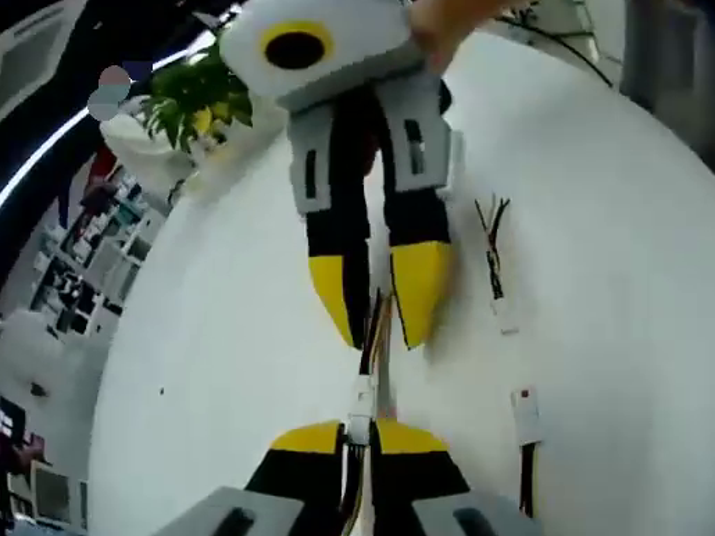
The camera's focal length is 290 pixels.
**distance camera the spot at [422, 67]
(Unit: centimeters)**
11.1 cm

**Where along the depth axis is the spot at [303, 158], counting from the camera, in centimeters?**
14.8 cm

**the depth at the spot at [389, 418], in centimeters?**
14.7 cm

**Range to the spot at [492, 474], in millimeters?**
101 mm

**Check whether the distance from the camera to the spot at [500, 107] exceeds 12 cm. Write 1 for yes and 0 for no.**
1

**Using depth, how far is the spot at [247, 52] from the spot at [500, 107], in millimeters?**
271 mm

